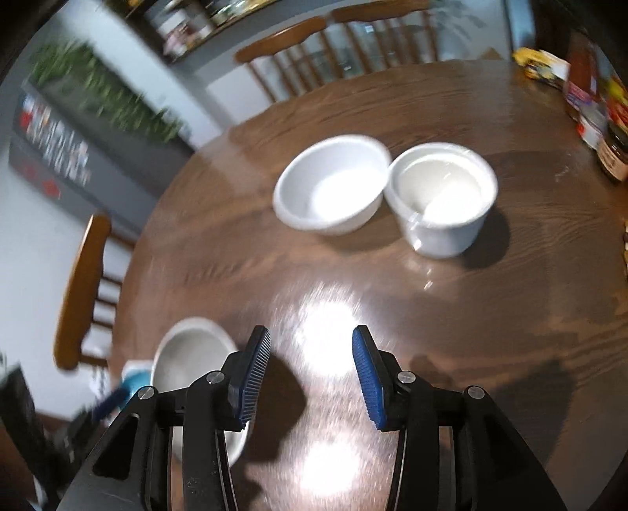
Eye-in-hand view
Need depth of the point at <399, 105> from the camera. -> 0.286m.
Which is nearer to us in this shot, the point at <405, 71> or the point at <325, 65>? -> The point at <405, 71>.
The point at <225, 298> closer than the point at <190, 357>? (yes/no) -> No.
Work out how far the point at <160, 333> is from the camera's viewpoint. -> 0.300m.
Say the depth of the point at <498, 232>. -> 0.165m.
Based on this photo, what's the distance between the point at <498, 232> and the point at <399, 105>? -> 0.247m.
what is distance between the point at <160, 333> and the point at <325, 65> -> 1.171m.
